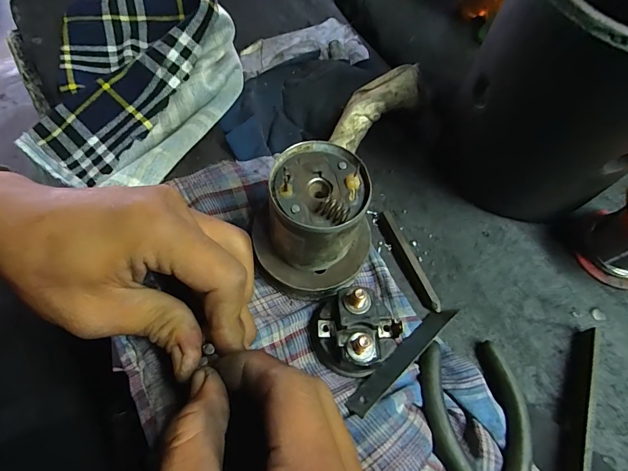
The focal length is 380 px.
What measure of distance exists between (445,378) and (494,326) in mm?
49

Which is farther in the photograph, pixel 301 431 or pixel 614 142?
pixel 614 142

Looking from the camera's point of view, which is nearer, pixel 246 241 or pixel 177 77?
pixel 246 241

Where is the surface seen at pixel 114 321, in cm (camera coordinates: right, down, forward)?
(-9.4, 4.0, 17.7)

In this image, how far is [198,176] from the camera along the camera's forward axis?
0.263 m

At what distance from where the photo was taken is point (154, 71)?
268 millimetres

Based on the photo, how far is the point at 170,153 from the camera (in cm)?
25.9

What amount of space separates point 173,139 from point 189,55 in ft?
0.202

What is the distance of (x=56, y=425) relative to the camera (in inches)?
13.90

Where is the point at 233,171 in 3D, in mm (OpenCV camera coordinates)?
(-56, -44, 260)

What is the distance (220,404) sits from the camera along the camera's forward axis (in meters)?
0.160

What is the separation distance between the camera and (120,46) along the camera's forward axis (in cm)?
31.8

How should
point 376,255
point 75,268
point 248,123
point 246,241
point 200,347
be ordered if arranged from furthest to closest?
point 248,123 → point 376,255 → point 246,241 → point 200,347 → point 75,268

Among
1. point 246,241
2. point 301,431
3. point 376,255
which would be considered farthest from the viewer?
point 376,255

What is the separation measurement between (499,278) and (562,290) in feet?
0.123

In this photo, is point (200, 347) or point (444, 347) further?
point (444, 347)

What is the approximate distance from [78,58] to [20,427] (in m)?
0.332

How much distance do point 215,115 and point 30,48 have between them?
0.575 feet

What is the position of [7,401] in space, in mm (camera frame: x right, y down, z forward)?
(-290, 157, 349)

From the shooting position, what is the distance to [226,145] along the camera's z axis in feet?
0.937

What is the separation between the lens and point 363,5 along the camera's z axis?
0.375m

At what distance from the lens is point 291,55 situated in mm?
315

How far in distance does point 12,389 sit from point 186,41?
36.1 cm
